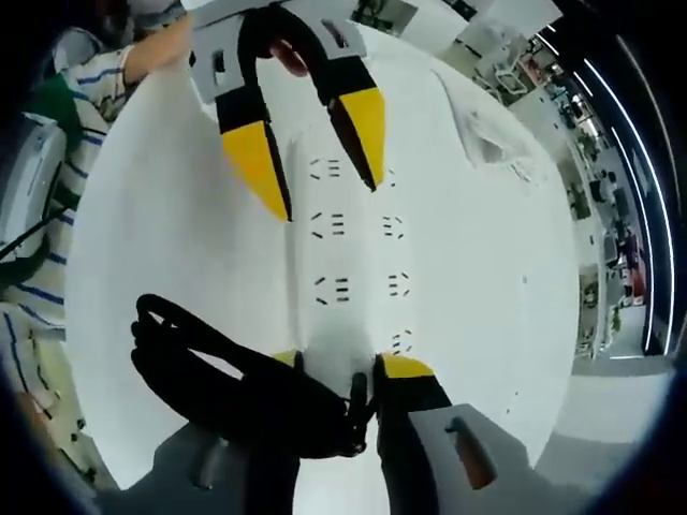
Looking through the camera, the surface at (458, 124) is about 29 centimeters away.
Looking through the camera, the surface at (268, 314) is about 17 centimeters away.
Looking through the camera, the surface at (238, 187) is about 17 centimeters away.
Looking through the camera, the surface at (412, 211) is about 22 centimeters away.
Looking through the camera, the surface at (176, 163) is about 16 centimeters away.
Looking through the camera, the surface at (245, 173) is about 9 centimeters away.
